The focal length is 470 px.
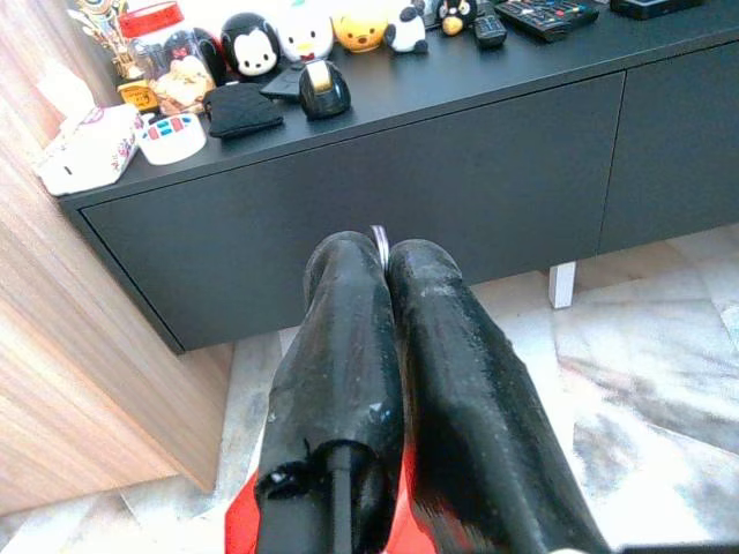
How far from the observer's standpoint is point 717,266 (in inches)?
39.56

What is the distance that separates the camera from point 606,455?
0.79m

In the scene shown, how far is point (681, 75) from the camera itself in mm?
623

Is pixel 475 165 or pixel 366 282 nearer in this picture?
pixel 366 282

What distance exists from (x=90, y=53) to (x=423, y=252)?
3.182 ft

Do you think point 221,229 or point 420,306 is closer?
point 420,306

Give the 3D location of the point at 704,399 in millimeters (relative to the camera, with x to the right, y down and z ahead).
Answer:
(598, 229, 818)

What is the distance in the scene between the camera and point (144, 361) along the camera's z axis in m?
0.76

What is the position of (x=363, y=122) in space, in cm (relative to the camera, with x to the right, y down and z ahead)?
(-0.5, -19.7, 62.2)

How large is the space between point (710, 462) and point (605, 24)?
0.71 meters

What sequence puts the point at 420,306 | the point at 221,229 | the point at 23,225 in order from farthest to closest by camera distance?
1. the point at 221,229
2. the point at 23,225
3. the point at 420,306

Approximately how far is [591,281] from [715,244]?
28.9 centimetres

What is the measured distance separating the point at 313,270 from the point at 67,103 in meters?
0.71

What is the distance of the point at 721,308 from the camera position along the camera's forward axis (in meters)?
0.93

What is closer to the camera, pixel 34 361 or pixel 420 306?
pixel 420 306

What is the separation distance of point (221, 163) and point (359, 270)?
613 millimetres

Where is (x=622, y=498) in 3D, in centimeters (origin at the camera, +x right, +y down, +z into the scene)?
(41.0, 36.4, 74.0)

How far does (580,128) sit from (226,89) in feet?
1.77

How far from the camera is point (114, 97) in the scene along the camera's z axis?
87.0 centimetres

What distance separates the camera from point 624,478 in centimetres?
76.0

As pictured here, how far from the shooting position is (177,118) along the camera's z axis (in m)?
0.68

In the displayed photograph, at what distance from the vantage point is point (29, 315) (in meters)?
0.57

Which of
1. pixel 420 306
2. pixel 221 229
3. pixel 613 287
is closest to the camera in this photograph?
pixel 420 306
